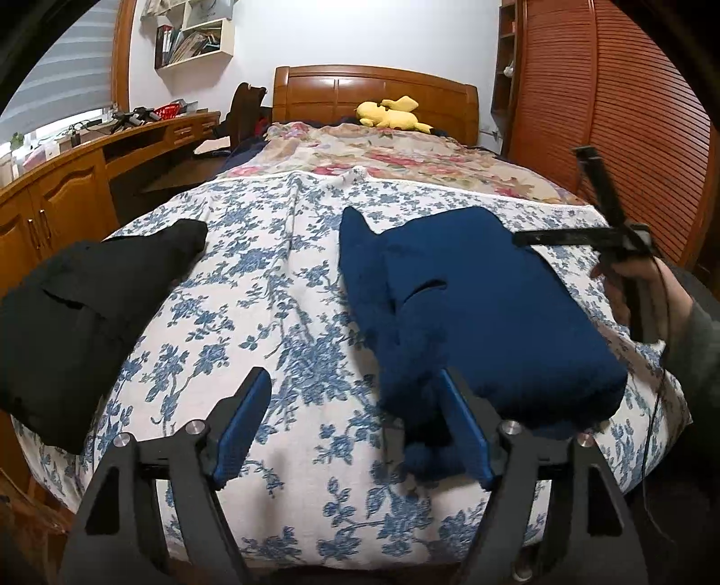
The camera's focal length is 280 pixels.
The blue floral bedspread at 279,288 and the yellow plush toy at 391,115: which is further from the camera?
My answer is the yellow plush toy.

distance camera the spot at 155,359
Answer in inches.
Estimated at 7.4 in.

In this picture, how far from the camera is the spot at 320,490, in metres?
0.123 m from the camera.

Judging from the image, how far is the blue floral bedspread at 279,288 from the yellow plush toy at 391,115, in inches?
About 62.2 in.

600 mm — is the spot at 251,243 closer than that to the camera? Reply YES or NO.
YES

